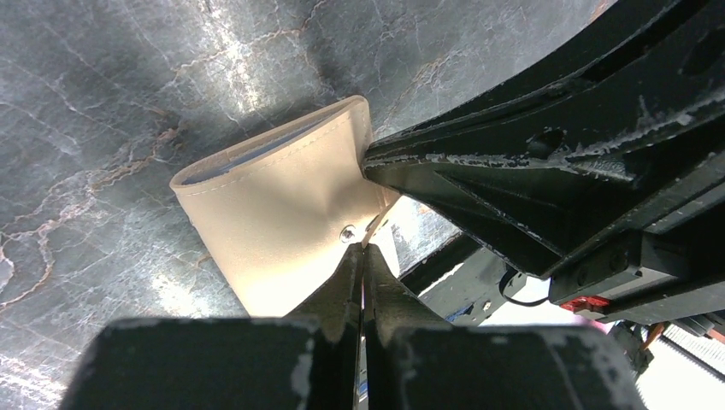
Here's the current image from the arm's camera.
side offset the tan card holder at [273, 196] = Left: 3.1 centimeters.
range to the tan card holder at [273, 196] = 12.9 centimeters.
